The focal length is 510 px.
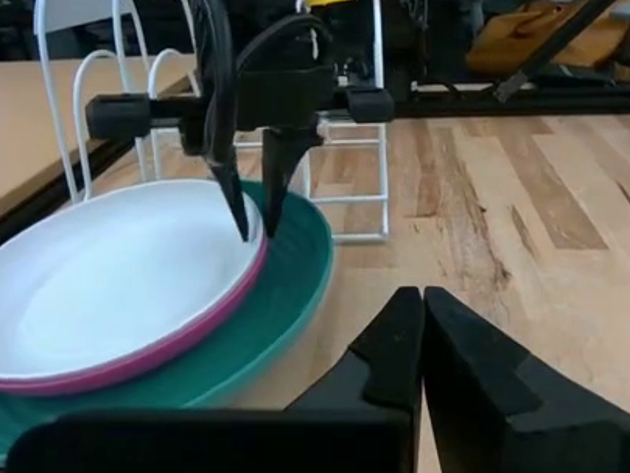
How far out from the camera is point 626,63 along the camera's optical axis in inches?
56.07

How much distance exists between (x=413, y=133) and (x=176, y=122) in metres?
0.452

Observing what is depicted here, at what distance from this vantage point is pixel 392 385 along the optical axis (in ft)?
0.210

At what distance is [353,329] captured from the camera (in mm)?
358

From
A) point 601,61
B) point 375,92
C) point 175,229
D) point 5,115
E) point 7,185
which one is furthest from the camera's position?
point 601,61

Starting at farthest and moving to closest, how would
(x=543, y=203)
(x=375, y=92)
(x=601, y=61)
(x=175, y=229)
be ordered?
(x=601, y=61)
(x=543, y=203)
(x=175, y=229)
(x=375, y=92)

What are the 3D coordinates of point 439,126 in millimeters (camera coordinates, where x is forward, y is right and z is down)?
(709, 180, -158)

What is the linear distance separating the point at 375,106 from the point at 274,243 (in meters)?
0.123

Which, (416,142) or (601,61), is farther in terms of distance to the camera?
(601,61)

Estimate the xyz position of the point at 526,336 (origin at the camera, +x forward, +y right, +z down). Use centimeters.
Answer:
(33.3, 14.4, 6.9)

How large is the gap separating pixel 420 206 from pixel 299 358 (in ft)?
0.777

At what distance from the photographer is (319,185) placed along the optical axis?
1.879 feet

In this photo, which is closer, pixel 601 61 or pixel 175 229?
pixel 175 229

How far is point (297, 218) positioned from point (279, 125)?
0.108 metres

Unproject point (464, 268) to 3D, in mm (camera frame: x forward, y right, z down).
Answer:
(407, 123, 26)

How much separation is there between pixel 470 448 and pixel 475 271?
1.156ft

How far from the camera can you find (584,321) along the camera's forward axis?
34.0cm

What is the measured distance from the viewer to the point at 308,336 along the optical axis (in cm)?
35.5

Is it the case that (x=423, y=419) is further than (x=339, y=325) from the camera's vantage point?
No

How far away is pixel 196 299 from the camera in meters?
0.341

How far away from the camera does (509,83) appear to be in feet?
2.348

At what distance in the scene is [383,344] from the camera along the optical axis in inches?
2.98

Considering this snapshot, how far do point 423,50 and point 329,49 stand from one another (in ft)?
1.521
